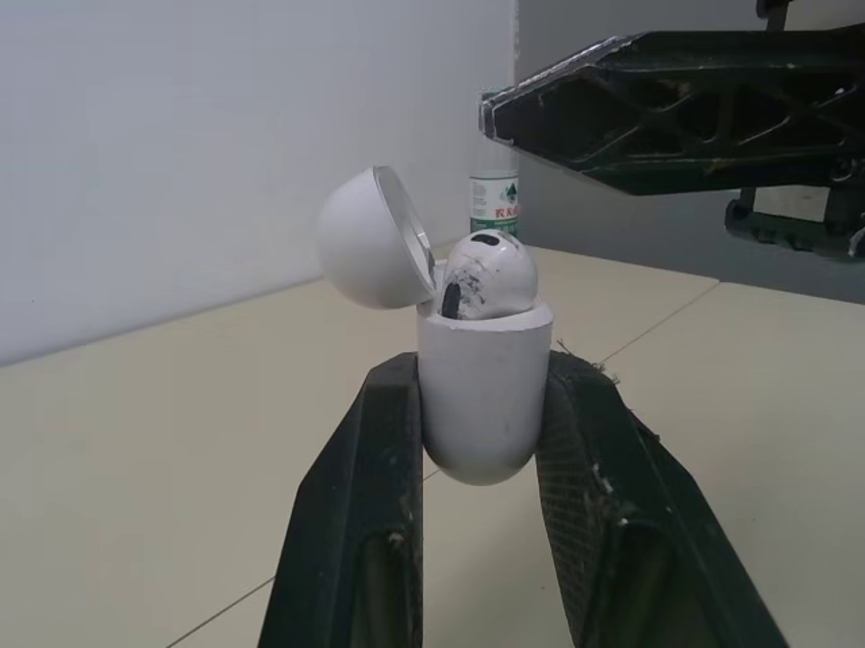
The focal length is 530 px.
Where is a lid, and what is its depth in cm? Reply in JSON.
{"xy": [376, 259], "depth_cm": 7.3}
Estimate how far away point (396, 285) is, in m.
0.07
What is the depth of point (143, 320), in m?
0.61
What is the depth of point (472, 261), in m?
0.08
